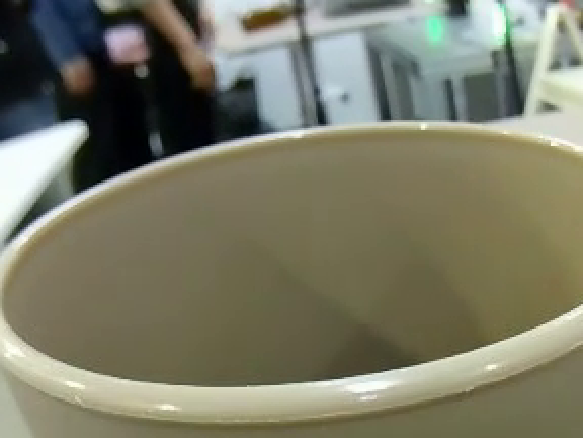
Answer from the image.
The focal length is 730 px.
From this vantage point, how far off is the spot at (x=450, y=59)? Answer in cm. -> Approx. 195.6 centimeters.
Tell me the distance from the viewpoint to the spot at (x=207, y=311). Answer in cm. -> Approx. 11.6 centimeters.
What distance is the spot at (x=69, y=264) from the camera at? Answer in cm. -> Approx. 9.8 centimeters.
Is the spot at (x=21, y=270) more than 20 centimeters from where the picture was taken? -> Nope.
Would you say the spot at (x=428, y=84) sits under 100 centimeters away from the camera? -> Nope.
